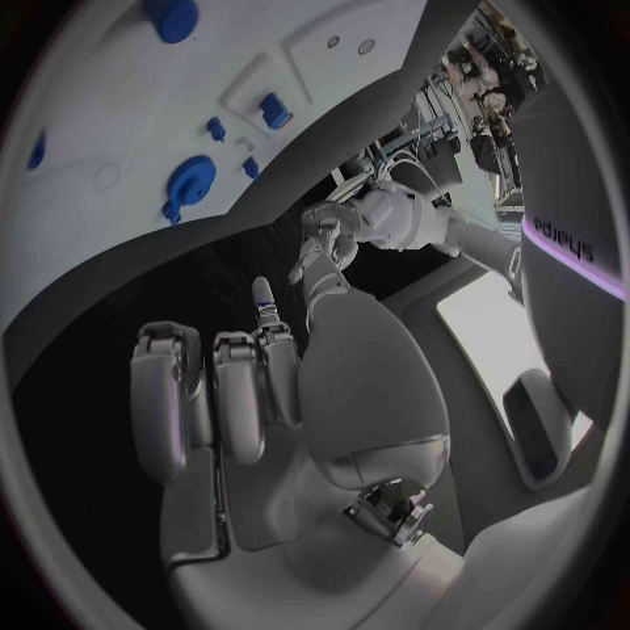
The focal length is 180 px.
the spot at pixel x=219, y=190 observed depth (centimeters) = 23
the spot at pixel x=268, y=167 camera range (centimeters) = 28
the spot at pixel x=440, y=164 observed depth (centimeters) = 92
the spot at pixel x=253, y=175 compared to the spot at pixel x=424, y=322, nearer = spot at pixel x=253, y=175
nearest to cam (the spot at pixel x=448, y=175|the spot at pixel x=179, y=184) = spot at pixel x=179, y=184
